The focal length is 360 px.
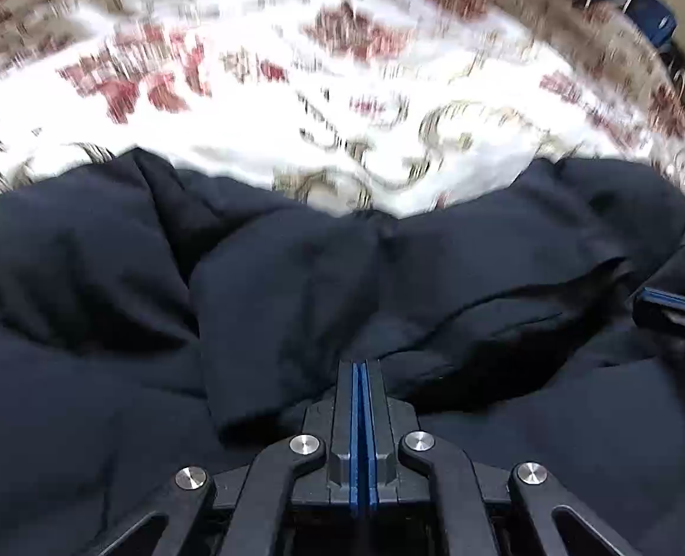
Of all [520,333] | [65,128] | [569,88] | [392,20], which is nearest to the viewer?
[520,333]

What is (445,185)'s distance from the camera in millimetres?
273

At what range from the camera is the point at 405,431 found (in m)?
0.081

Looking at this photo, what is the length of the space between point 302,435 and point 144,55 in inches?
11.96

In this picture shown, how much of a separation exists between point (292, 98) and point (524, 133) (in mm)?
201

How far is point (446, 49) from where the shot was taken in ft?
1.284

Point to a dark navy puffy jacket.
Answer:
[299, 281]

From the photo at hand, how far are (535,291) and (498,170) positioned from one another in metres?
0.167

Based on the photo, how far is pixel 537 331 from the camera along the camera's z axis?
0.130 metres

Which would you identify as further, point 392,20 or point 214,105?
point 392,20

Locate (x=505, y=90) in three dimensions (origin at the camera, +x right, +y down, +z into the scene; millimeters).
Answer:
(163, -191, 306)

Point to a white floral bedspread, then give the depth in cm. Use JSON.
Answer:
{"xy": [299, 75], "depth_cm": 27.8}

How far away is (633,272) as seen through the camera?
0.145 meters

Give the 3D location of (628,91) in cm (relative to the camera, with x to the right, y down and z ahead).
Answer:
(74.8, -49.7, 64.2)

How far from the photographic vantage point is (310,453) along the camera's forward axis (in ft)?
0.236

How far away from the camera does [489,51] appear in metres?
0.407

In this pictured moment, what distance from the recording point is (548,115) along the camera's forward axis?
290 mm

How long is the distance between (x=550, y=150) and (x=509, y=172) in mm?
51

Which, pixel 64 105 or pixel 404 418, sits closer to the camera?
pixel 404 418
